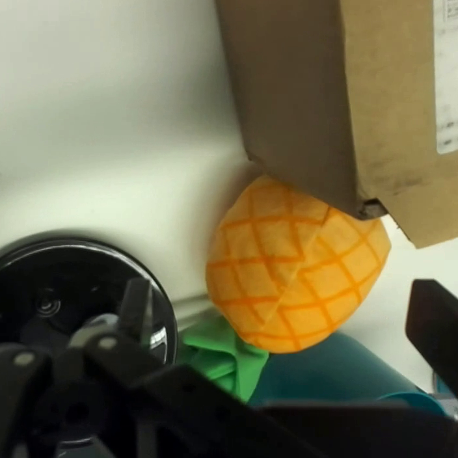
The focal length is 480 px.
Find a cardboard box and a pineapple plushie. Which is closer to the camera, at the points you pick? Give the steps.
Cardboard box: at (287, 117), depth ~ 19.7 cm
Pineapple plushie: at (297, 260), depth ~ 22.6 cm
Comparison: 19.7 < 22.6
Answer: cardboard box
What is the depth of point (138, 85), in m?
0.235
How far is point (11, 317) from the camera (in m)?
0.248
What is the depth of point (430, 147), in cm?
16.7
